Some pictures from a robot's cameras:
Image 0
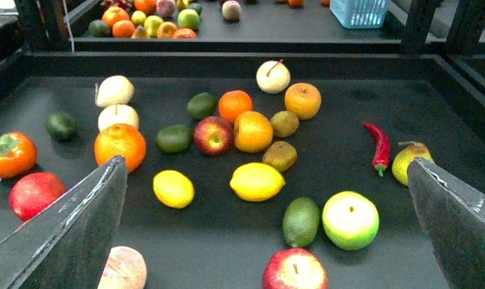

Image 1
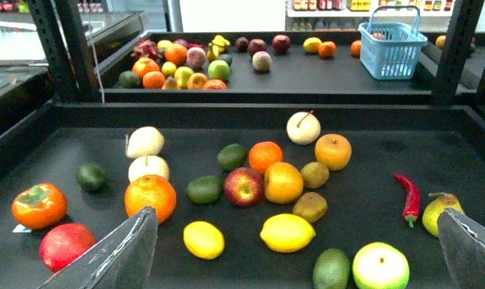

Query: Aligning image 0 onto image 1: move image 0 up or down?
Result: Down.
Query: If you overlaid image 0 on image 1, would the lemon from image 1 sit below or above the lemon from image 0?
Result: Below.
